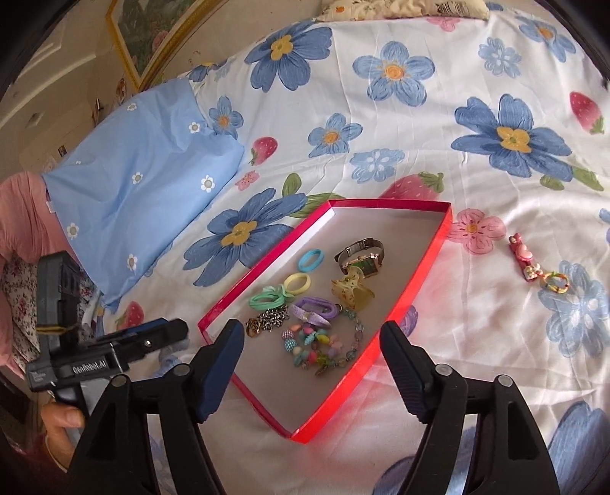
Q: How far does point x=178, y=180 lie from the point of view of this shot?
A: That's 59.1 centimeters.
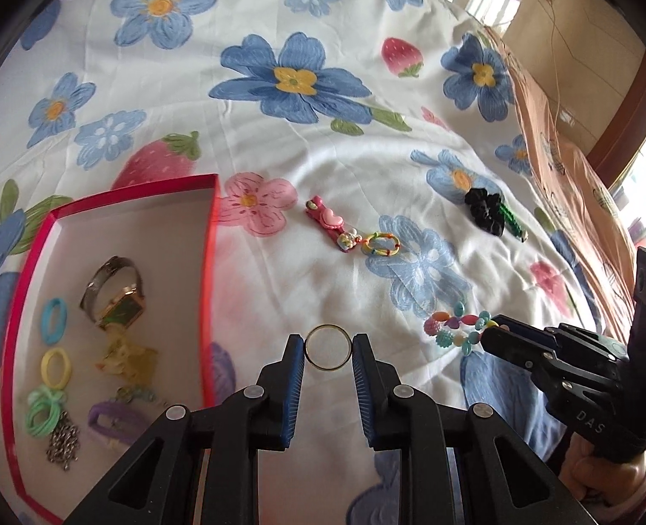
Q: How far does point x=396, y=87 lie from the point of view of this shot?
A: That's 47.2 centimeters.
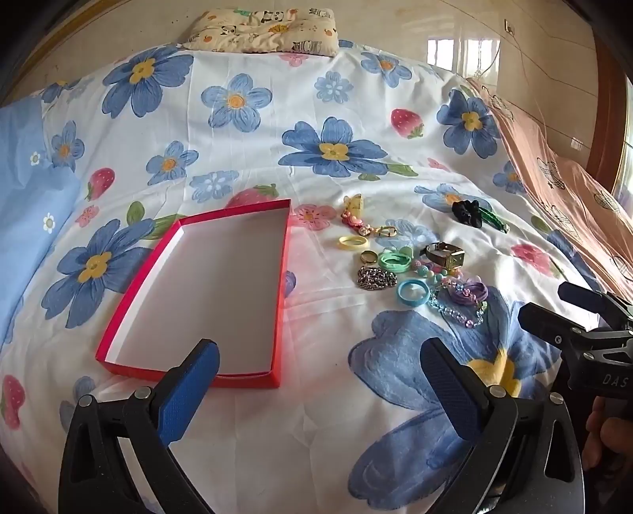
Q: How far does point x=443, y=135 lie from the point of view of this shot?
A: That's 64.6 centimeters.
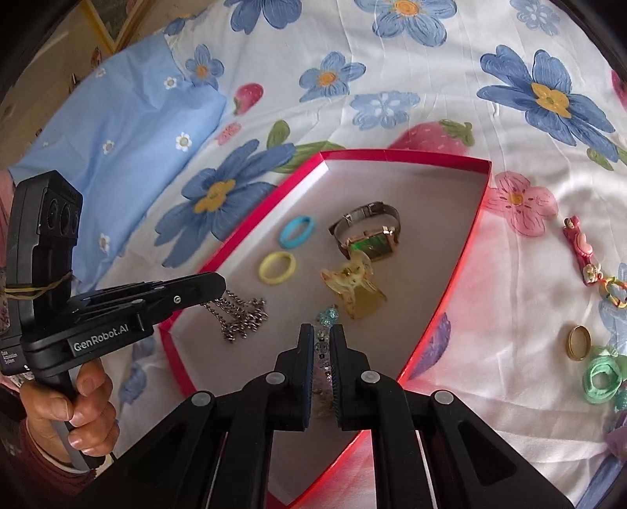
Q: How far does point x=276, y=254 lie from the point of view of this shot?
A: That's 22.9 centimeters.
